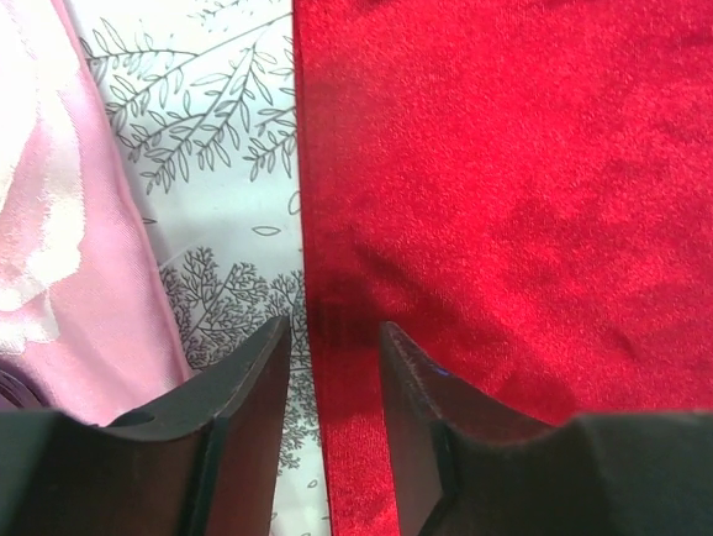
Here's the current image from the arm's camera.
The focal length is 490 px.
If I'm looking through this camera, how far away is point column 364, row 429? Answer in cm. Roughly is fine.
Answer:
Approx. 16 cm.
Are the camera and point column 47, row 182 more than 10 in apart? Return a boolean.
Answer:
False
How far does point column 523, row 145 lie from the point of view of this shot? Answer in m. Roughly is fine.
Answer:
Approx. 0.14 m.
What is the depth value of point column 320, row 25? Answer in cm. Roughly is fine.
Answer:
Approx. 13 cm.
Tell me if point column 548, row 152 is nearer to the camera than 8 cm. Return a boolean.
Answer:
False
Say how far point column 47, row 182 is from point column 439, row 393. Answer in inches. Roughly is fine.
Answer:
Approx. 4 in.
